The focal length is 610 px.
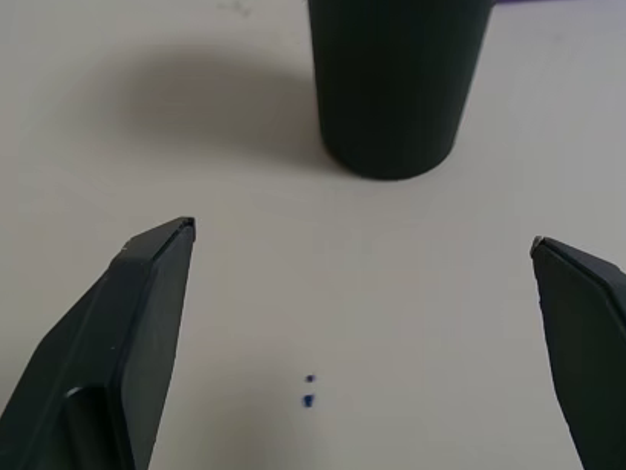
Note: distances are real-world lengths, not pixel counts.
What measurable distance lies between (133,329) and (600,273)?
76 mm

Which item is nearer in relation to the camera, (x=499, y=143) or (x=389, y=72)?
(x=389, y=72)

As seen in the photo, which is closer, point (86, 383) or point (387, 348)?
point (86, 383)

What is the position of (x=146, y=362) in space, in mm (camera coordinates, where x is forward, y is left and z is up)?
(94, 26, -20)

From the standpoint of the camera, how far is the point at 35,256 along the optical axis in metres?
0.243

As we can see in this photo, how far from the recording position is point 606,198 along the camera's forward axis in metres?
0.254

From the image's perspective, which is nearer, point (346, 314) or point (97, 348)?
point (97, 348)

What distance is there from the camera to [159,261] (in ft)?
0.344

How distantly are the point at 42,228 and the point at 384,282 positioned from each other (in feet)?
0.476

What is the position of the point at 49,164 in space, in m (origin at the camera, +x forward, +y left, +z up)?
(0.276, 0.122, 0.033)

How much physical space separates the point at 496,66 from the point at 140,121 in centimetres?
18.5

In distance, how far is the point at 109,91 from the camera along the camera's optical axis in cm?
30.9

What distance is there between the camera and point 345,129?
247 mm

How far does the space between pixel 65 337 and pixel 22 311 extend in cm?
16.0

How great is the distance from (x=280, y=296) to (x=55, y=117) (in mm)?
158

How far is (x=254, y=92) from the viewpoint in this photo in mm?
304

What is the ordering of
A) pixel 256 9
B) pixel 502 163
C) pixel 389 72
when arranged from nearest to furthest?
pixel 389 72
pixel 502 163
pixel 256 9

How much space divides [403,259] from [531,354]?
0.059 metres

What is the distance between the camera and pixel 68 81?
0.314 meters

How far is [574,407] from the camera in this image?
0.103 meters

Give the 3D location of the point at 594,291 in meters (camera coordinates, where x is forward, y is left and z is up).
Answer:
(0.097, -0.045, -0.009)

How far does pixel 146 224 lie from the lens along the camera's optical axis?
0.828 feet

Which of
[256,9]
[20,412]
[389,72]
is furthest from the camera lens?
[256,9]
